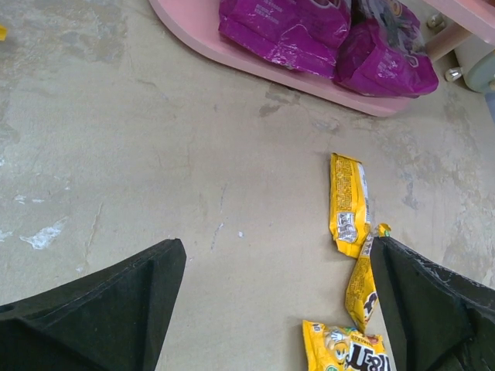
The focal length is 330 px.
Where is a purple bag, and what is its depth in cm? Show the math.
Pixel: (291, 31)
Opposite edges: (230, 39), (345, 39)
Apparent size = 345 - 230 = 115 px
Real size ≈ 12.1 cm
Distance from the camera = focal length · real size / apparent size = 330 · 12.1 / 115 = 34.7 cm
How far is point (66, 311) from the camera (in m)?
0.072
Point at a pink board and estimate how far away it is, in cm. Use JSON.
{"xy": [189, 15], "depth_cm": 33.4}
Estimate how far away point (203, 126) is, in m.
0.340
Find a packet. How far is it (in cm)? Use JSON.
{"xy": [342, 351], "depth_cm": 31.9}
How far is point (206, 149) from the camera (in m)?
0.334
